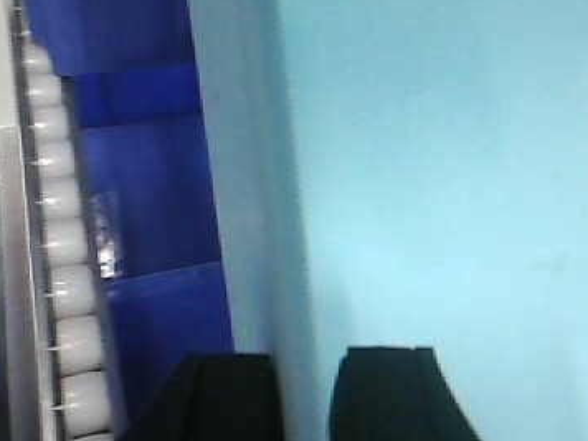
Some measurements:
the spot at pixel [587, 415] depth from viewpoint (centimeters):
21.3
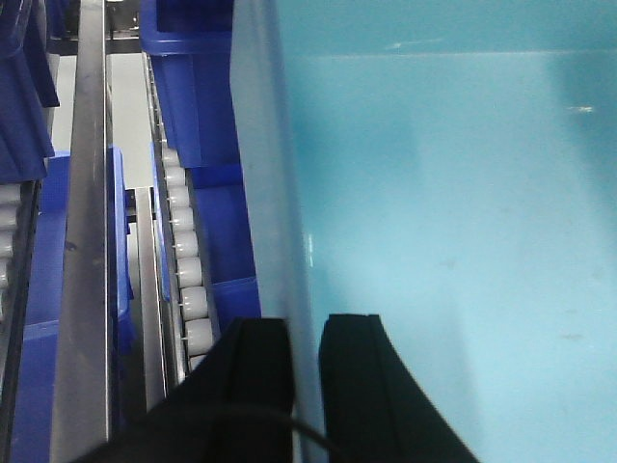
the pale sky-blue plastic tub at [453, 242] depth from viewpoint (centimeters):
21.0
